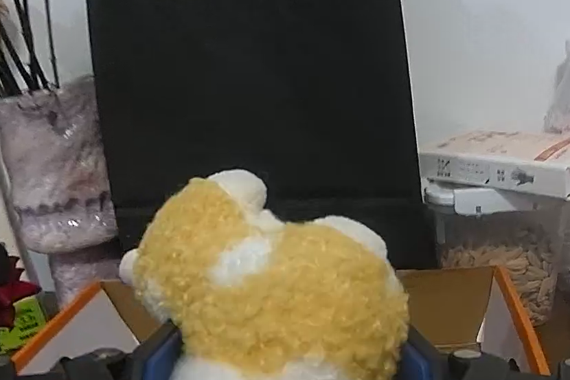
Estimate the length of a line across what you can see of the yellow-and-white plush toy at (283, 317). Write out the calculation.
True span ≈ 5.5 cm
Edges: (183, 338), (405, 293)
Span in the image = √((405 - 183)² + (338 - 293)²) = 227 px
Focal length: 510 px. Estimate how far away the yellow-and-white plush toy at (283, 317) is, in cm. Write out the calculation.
Distance from the camera = focal length × true span / span in the image = 510 × 5.5 / 227 = 12.4 cm
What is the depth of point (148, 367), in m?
0.10
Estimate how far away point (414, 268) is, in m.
0.37
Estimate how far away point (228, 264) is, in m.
0.13
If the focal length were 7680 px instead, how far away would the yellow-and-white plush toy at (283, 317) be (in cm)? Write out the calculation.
Distance from the camera = focal length × true span / span in the image = 7680 × 5.5 / 227 = 186.1 cm
